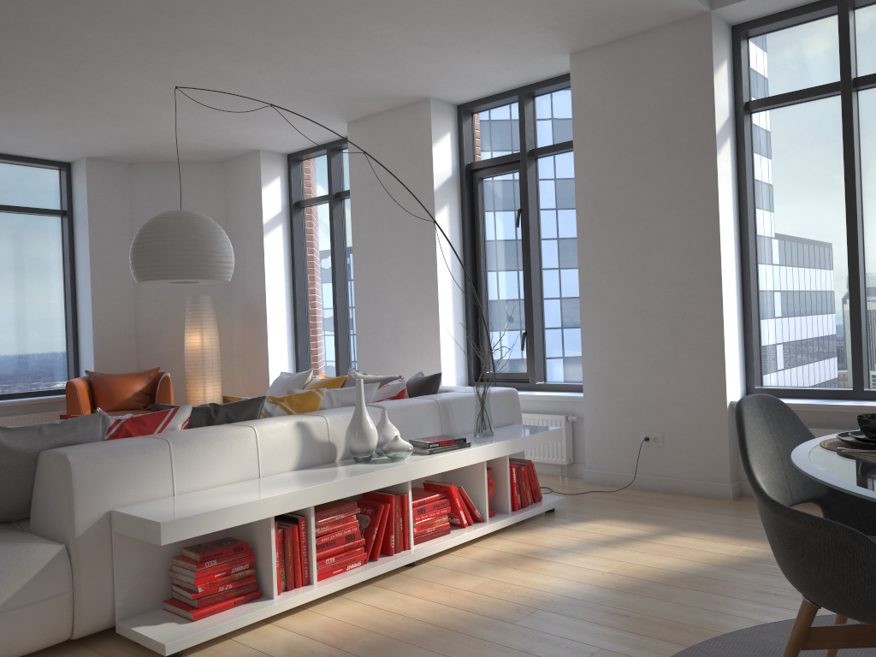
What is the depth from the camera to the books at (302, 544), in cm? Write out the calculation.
Opposite edges: (281, 514), (309, 584)
Real size across the line of sight ≈ 31.9 cm
Apparent size = √((309 − 281)² + (584 − 514)²) = 75 px
Focal length ≈ 760 px
Distance from the camera = focal length × real size / apparent size = 760 × 31.9 / 75 = 323.3 cm
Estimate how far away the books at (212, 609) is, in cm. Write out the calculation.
Opposite edges: (163, 605), (261, 596)
Real size across the line of sight ≈ 38.7 cm
Apparent size = √((261 − 163)² + (605 − 596)²) = 98 px
Distance from the camera = focal length × real size / apparent size = 760 × 38.7 / 98 = 300.1 cm
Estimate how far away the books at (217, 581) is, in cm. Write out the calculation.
Opposite edges: (168, 576), (255, 573)
Real size across the line of sight ≈ 34.3 cm
Apparent size = √((255 − 168)² + (576 − 573)²) = 87 px
Distance from the camera = focal length × real size / apparent size = 760 × 34.3 / 87 = 299.6 cm
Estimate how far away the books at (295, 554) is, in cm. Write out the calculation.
Opposite edges: (286, 521), (296, 588)
Real size across the line of sight ≈ 28.4 cm
Apparent size = √((296 − 286)² + (588 − 521)²) = 68 px
Distance from the camera = focal length × real size / apparent size = 760 × 28.4 / 68 = 317.4 cm
